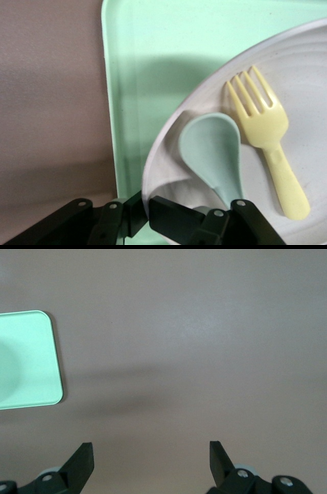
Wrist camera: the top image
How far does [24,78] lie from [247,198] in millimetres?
201

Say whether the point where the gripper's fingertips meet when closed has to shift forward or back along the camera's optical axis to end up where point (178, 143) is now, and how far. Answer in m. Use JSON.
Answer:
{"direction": "back", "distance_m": 0.026}

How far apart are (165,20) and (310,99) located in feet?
0.414

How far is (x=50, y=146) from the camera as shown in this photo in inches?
6.56

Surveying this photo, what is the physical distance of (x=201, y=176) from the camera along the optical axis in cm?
13.9

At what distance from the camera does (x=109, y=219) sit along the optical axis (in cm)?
9.8

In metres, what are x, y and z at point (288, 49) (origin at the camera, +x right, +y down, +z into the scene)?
(0.072, -0.044, 0.114)

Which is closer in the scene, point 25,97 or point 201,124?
point 201,124

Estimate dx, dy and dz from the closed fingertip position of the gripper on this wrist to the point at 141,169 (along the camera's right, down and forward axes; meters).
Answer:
(-0.012, -0.019, 0.025)

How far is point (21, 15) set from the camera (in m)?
0.140

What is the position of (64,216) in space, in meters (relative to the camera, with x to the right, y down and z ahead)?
(-0.048, 0.044, 0.094)

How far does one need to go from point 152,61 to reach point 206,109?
2.72 inches

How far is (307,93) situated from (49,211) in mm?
233

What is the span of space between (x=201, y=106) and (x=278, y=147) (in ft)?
0.224

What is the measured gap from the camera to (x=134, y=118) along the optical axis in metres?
0.175

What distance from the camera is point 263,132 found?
13.7 cm

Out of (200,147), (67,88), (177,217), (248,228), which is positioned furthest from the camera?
(67,88)

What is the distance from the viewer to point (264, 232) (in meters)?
0.083

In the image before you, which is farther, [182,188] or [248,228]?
[182,188]

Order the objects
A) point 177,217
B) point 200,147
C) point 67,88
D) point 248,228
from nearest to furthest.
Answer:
point 248,228, point 177,217, point 200,147, point 67,88

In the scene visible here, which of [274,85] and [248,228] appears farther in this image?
[274,85]

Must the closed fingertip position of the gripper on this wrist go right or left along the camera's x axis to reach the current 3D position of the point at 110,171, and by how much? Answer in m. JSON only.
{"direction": "left", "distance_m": 0.041}

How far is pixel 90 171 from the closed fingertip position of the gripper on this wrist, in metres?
0.064

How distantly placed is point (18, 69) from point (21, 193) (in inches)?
4.11

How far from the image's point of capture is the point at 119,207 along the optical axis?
10.8 centimetres

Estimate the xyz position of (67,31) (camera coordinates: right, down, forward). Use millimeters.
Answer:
(-75, -71, 150)

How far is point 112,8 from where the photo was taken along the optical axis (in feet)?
0.490
